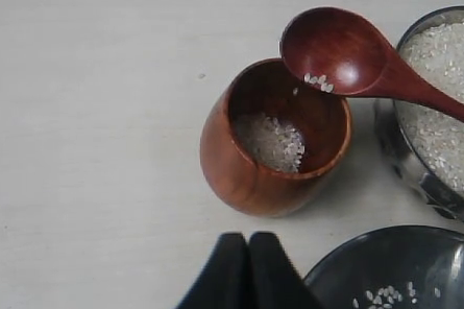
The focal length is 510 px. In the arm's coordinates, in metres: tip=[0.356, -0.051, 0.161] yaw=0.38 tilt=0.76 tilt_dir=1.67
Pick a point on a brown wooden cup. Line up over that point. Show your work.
Brown wooden cup: at (234, 170)
Going straight down, the gripper lands at: (163, 307)
Gap right in the image ≈ 0.024 m
Gap up in the image ≈ 0.059 m
Image right, in the arm's axes = (cos(yaw), sin(yaw)) = (cos(0.38), sin(0.38)) = (0.929, 0.371)
Image up, in the arm's axes = (-sin(yaw), cos(yaw)) = (-0.371, 0.929)
Move = gap right × image right + gap up × image up = 0.024 × (0.929, 0.371) + 0.059 × (-0.371, 0.929) = (0.000, 0.064) m
Goal = tip + move = (0.356, -0.051) + (0.000, 0.064) = (0.356, 0.013) m
Distance to move = √(0.000² + 0.064²) = 0.064 m
Lined up already (within 0.02 m)? 0.064 ≥ 0.02, so no
